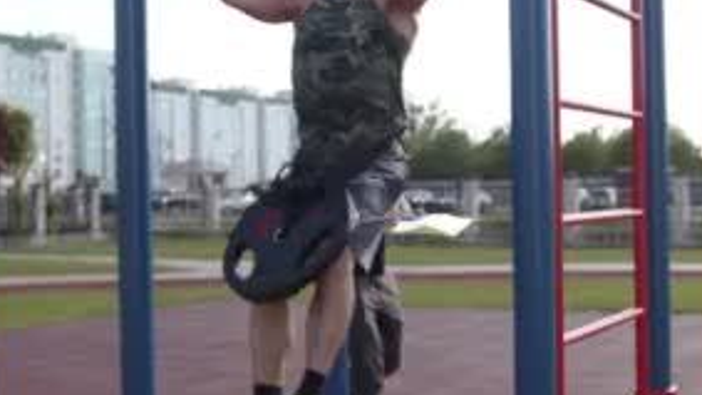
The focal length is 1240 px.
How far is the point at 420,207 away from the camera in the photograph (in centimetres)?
396

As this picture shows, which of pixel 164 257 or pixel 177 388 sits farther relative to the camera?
pixel 164 257

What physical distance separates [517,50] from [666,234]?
3.88ft

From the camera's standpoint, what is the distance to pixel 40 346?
989 cm

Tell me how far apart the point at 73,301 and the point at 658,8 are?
38.8 feet

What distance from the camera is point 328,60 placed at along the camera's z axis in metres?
3.30

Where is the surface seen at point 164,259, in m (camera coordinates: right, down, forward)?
(-3.53, 1.18, 23.50)

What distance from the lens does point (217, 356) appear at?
9.17 m

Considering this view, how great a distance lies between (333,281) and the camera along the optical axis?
318 centimetres

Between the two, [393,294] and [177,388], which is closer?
[393,294]

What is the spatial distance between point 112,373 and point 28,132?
26.0 m

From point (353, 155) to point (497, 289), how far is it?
12.6 metres

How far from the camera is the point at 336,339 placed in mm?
3187

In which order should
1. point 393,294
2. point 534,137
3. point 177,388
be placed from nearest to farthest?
point 534,137 < point 393,294 < point 177,388

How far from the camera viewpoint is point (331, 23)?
10.9ft

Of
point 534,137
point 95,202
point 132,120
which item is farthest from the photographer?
point 95,202

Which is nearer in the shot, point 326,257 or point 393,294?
point 326,257

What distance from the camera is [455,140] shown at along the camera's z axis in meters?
57.5

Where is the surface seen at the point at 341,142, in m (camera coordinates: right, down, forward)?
(-0.03, -0.14, 3.21)

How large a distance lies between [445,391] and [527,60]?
4.74 metres

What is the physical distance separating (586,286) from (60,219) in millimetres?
23365

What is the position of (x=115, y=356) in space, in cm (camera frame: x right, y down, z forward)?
(-176, 119, 925)

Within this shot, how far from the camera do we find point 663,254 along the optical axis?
3.77 metres
